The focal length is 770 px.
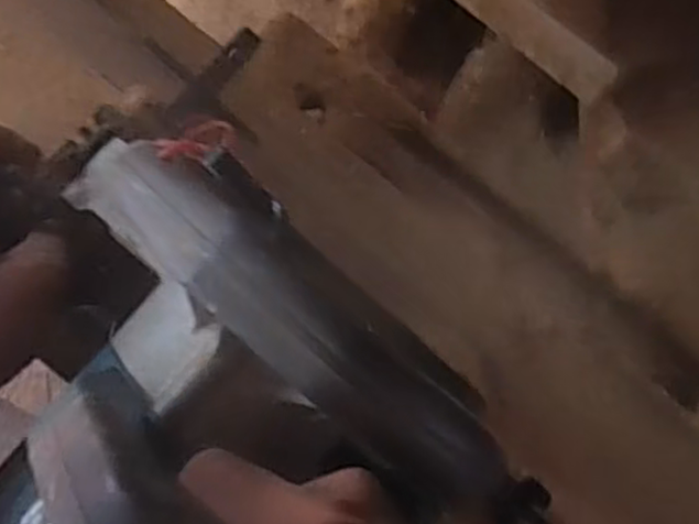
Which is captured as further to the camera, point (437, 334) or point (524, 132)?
point (524, 132)

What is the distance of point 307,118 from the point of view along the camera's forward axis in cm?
51.4

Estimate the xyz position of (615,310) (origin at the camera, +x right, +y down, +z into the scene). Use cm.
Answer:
(19.8, 3.6, 56.7)

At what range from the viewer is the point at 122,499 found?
0.222 m

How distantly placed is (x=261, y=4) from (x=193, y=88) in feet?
2.379

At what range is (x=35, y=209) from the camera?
361 millimetres

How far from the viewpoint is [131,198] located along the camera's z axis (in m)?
0.285

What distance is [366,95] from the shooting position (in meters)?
0.529

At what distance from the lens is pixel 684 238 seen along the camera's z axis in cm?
55.5

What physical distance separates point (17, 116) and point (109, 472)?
0.742 feet

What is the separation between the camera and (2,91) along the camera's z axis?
385mm

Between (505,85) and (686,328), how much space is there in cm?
60.5

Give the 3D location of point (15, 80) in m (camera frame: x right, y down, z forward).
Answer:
(-0.163, -0.089, 0.385)

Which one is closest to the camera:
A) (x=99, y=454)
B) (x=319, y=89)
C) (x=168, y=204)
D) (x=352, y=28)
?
(x=99, y=454)

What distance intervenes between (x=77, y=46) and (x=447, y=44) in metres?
0.418

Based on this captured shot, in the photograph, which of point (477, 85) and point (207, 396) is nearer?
point (207, 396)

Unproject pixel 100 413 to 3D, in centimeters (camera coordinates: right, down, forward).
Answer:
(-7.9, 4.8, 25.4)

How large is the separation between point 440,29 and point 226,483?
22.33 inches

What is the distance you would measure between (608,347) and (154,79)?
0.358m

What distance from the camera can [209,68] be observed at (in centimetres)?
39.3

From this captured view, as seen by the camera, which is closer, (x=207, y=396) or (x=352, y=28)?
(x=207, y=396)

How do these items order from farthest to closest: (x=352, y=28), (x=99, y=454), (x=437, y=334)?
(x=352, y=28), (x=437, y=334), (x=99, y=454)

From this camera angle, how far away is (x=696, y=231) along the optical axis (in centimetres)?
55.4
